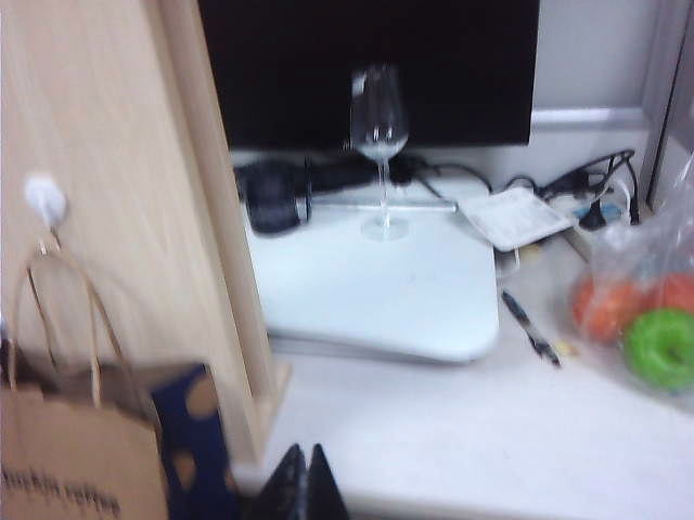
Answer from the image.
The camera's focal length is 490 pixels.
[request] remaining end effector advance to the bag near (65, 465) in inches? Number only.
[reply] 6.5
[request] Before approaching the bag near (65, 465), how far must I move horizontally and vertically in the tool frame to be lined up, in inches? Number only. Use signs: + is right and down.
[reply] (-8.1, 9.4)
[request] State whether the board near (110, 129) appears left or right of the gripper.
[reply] left
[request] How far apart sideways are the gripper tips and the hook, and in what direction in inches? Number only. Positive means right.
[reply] -8.1
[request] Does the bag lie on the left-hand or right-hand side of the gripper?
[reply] left
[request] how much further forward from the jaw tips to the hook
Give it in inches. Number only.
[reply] 9.5
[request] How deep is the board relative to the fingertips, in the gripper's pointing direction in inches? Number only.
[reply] 9.5
